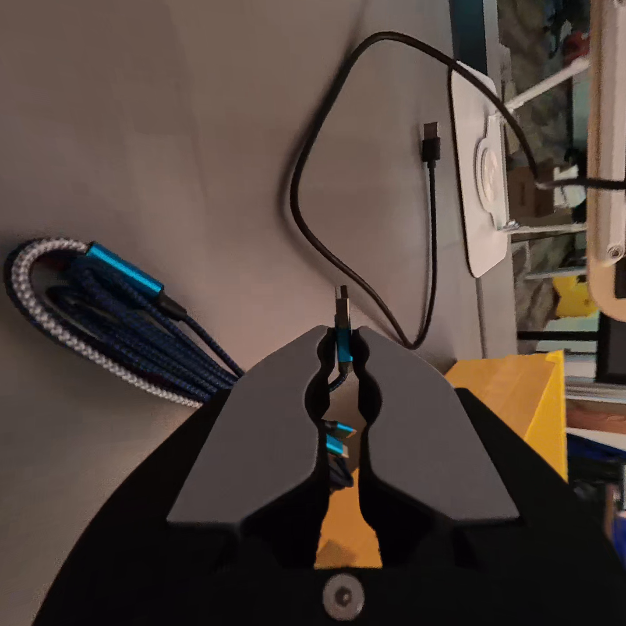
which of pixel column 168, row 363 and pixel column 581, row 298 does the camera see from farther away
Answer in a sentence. Out of pixel column 168, row 363 and pixel column 581, row 298, the one further from the camera is pixel column 581, row 298.
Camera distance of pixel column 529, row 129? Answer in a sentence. Seen from the camera, pixel column 529, row 129 lies at a depth of 3685 millimeters.
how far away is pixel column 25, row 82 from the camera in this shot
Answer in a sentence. The camera is separated from pixel column 25, row 82 by 131 millimeters.
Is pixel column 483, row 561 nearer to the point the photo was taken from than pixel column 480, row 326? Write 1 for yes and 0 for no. 1
